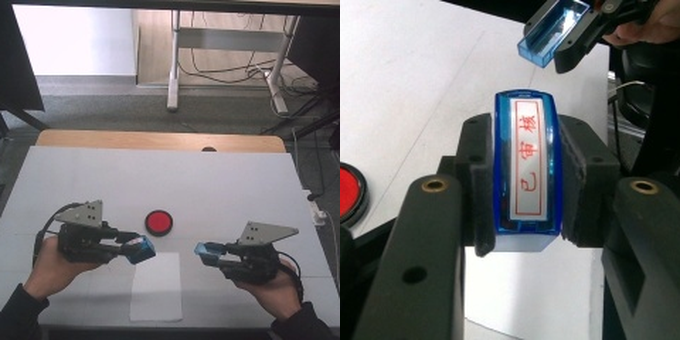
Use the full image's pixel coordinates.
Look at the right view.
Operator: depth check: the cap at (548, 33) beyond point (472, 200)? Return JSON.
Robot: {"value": true}
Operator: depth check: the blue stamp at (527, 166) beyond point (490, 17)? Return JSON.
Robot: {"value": false}
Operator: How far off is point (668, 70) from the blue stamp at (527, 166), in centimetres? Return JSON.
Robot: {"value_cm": 30.9}
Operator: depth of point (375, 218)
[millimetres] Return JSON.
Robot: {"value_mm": 249}
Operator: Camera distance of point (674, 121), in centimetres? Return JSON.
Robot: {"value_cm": 40.5}
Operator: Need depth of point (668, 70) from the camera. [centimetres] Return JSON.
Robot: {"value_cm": 33.6}
